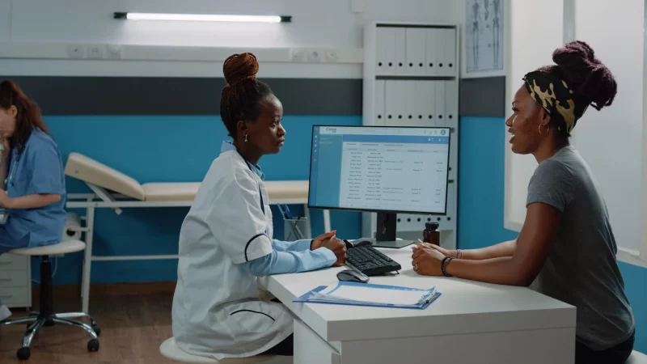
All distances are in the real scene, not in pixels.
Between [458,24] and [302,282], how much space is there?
3.13 metres

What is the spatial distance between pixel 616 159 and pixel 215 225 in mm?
1870

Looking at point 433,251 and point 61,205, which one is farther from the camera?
point 61,205

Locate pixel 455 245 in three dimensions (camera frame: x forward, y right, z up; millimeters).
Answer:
(4781, 820, -393)

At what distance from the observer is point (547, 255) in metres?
1.82

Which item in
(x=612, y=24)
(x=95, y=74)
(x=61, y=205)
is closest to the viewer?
(x=612, y=24)

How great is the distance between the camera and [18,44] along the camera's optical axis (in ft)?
14.3

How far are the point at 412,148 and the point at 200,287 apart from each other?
35.2 inches

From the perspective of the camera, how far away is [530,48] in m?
3.83

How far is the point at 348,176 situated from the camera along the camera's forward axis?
2.58 metres

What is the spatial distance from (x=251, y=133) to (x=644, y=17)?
1.61 m

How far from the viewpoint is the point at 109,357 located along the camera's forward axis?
3445mm

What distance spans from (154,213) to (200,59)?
968 mm

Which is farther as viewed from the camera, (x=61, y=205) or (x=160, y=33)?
(x=160, y=33)

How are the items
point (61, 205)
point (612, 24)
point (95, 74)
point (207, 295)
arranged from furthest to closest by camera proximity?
point (95, 74) → point (61, 205) → point (612, 24) → point (207, 295)

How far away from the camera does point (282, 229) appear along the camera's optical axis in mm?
4926

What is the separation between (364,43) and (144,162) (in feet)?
5.03

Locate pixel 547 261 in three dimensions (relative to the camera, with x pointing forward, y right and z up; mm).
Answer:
(1927, 559, -199)

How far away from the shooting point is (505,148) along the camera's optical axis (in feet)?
13.4

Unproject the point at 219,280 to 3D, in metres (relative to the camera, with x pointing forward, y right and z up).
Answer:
(1.98, -0.27, -0.25)

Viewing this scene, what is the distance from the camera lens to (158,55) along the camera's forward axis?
453 cm

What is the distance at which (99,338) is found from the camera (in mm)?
3750

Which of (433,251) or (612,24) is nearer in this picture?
(433,251)
